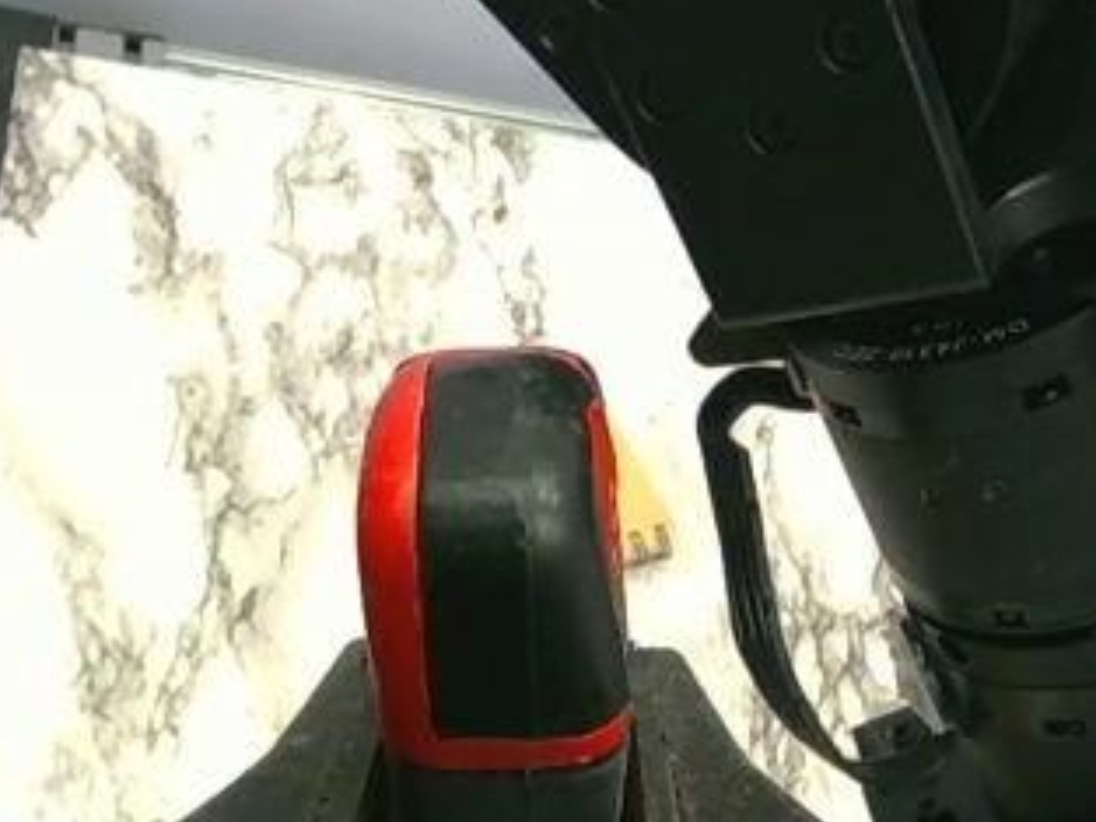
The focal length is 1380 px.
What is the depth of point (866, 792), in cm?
26.5
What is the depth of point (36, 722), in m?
0.439
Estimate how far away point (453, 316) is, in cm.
59.6
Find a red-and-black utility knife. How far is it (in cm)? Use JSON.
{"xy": [491, 498], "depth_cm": 8.3}
